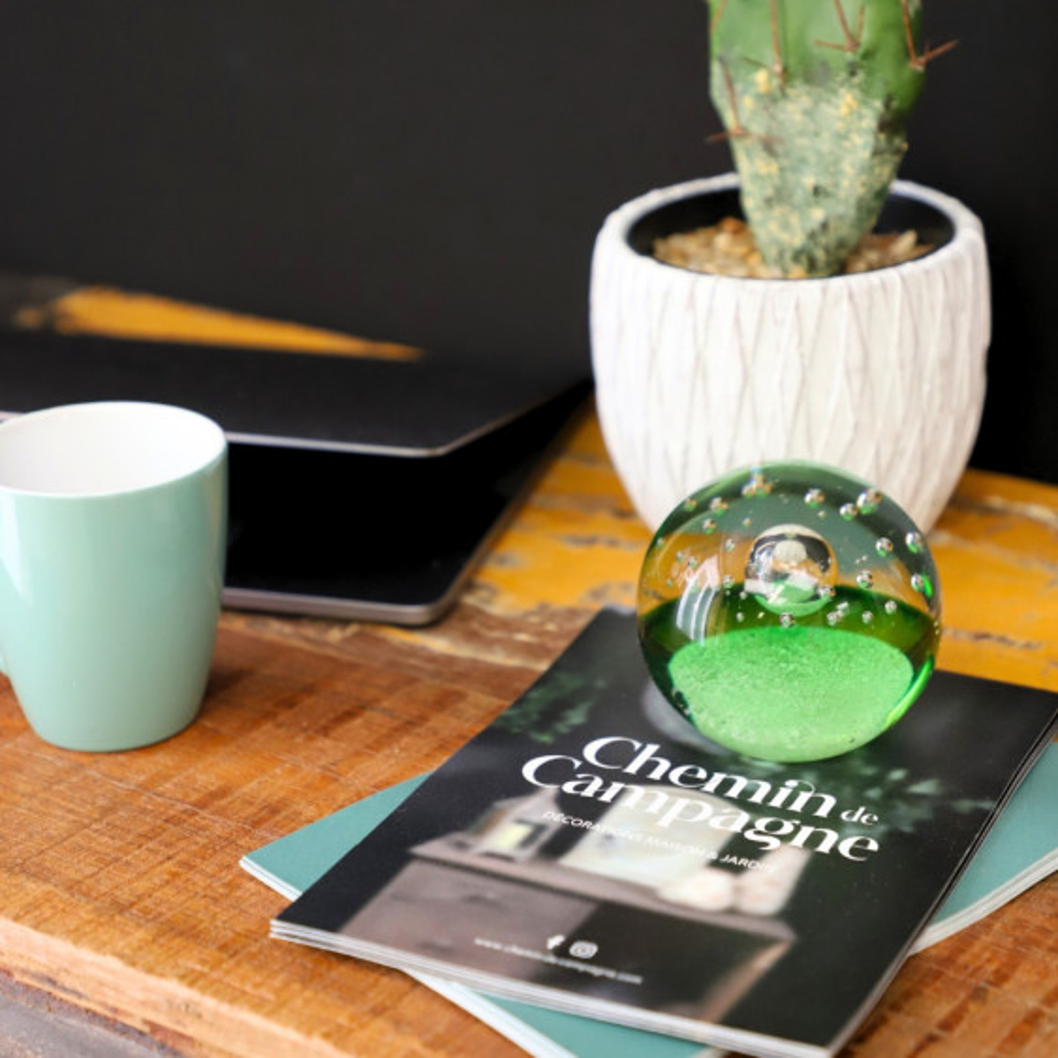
### Between the textured white pot at (788,363) and the green glass ball at (788,609), how far is it? (in centimeters)
14.2

### Depth to the green glass ball at (788,609), please. (in centimeters)
74.1

### Which is at less depth: the point at (337,72) or the point at (322,677)?
point at (322,677)

### What's the distance to the textured white pot at (788,363) from the camera position? (in centimeters)
85.3

### How much distance lies between the point at (322,677) and the point at (337,72), point to point? (in centimeters)
34.3

### How far away from the viewer does the point at (878,2) sit? (in centimeters)
81.3

